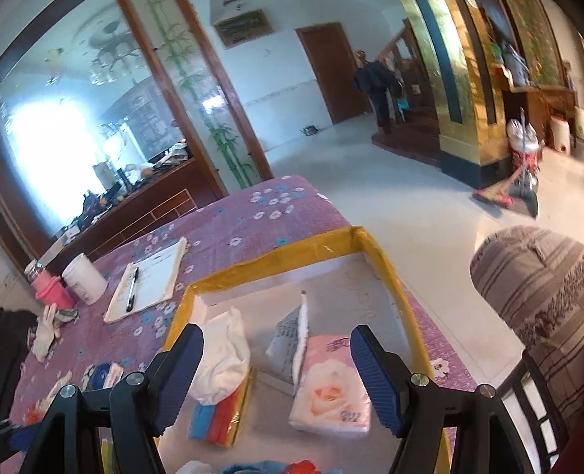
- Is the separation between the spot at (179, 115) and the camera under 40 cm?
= no
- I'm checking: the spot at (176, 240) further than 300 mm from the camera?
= yes
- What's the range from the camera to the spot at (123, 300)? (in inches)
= 16.1
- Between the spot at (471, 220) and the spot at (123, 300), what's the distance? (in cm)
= 172.7
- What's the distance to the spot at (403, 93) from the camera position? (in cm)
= 278.0
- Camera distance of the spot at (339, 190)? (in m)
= 2.157
